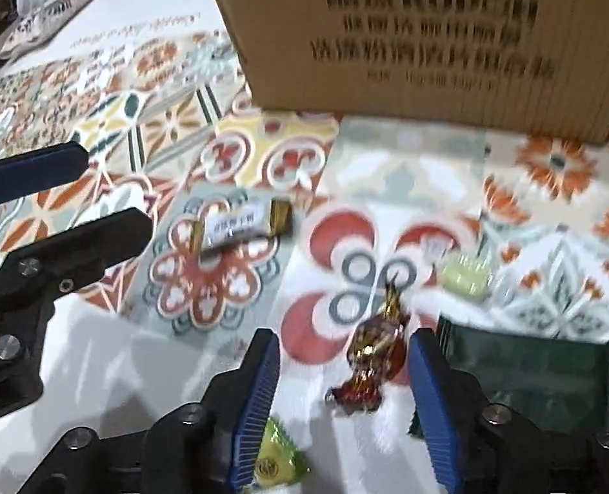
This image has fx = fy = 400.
(1) Distance of the light green triangular packet located at [283, 462] relative to the small pale green sweet located at [464, 279]? (Unit: cm)
Solution: About 11.1 cm, straight-line.
(2) The spot at pixel [420, 239] is how far from the red-and-gold wrapped candy located at [373, 355]? (Unit: cm)
Solution: 6.6 cm
(3) Tell me which of the dark green packet located at [531, 371] and the small pale green sweet located at [464, 279] is more distant from the lens.
Solution: the small pale green sweet
(4) Is the light green triangular packet located at [283, 462] at less than 23 cm from the camera? (yes/no)
Solution: Yes.
(5) What distance is the red-and-gold wrapped candy located at [373, 355] from the camera at? (Unit: cm)
Solution: The depth is 15.7 cm.
(6) How far off is the spot at pixel [246, 181] from whoever took this picture? (Unit: cm)
Solution: About 23.7 cm from the camera.
(7) What's the depth to the spot at pixel [537, 89]? (Unit: cm)
Solution: I'd estimate 17.3 cm.
(8) I'd like to know the distance between the spot at pixel [246, 181] and the dark green packet located at [531, 371]. (Unit: cm)
Solution: Roughly 18.5 cm.
